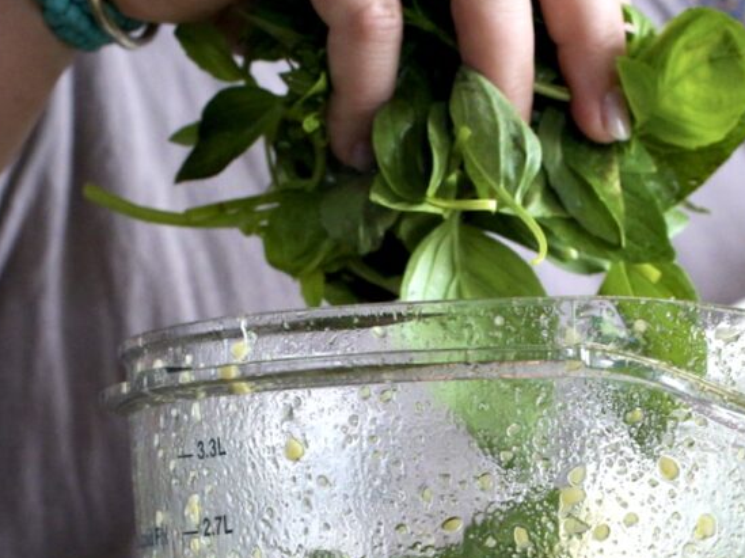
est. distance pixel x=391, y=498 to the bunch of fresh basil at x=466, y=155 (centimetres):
9.1
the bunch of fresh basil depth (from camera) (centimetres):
65.5
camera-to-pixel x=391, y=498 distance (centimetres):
62.2
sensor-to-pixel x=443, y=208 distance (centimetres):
65.8
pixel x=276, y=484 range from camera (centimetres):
63.5
